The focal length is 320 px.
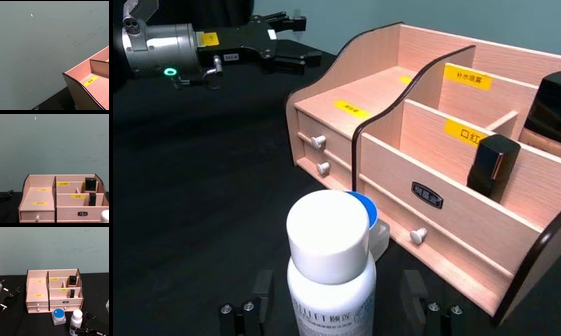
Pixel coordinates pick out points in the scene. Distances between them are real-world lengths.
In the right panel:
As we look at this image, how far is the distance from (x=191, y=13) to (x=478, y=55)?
34.93 inches

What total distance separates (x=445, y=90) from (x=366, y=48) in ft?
0.383

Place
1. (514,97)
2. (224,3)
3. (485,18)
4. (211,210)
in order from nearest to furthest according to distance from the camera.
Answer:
(514,97) < (211,210) < (485,18) < (224,3)

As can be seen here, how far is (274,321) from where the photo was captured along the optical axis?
0.246 metres

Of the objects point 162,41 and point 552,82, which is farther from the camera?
point 162,41

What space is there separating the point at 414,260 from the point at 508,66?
0.219m

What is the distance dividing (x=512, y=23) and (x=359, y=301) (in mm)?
461

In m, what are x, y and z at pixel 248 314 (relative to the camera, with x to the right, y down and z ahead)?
(-0.037, 0.061, 0.129)

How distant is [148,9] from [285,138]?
21.9 cm

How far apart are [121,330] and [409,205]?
256 millimetres

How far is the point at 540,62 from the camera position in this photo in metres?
0.311

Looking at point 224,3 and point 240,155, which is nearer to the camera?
point 240,155

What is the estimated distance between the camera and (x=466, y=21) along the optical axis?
0.496 meters

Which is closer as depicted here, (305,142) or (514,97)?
(514,97)

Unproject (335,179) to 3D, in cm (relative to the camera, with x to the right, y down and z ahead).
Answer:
(-0.3, 1.3, 37.1)

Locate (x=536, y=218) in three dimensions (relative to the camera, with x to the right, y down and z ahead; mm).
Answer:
(155, 40, 252)

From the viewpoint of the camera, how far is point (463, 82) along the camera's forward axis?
32.2 centimetres

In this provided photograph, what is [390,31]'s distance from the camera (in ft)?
1.353

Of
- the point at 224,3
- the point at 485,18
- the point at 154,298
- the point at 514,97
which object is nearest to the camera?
the point at 154,298

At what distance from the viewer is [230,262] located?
0.292 m

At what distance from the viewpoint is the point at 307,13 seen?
2.572 ft

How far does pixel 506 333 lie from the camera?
235 mm

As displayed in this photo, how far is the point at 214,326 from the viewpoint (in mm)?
243
